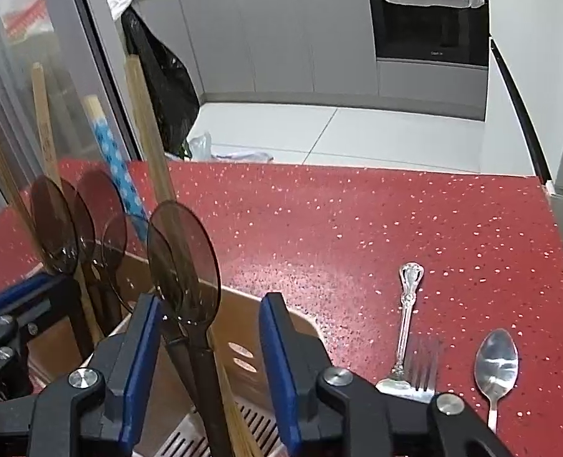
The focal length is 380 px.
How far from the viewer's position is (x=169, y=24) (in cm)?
190.0

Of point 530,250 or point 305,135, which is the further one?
point 305,135

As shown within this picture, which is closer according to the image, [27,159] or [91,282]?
[91,282]

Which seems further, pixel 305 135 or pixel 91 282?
pixel 305 135

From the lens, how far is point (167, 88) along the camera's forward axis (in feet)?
2.83

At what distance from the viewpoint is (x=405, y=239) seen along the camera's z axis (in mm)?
345

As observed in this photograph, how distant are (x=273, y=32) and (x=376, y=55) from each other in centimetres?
53.3

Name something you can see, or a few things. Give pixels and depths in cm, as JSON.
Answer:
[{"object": "metal spoon", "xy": [495, 367], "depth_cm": 22.3}, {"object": "metal fork", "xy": [424, 361], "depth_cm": 24.4}, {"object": "ornate metal handle", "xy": [408, 308], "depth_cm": 28.2}]

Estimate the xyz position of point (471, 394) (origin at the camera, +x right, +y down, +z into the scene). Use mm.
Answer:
(135, 112, 222)

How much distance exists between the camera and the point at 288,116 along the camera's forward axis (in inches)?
74.62

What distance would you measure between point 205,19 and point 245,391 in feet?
6.77

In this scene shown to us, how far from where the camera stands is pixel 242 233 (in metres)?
0.38

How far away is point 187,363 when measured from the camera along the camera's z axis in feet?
0.50

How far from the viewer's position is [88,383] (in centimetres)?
7.2

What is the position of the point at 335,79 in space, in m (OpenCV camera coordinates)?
(0.291, -0.730, 1.801)

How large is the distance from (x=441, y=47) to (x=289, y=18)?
0.74 m

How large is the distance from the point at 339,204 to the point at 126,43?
68.8cm

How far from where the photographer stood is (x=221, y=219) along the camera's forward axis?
0.40 m
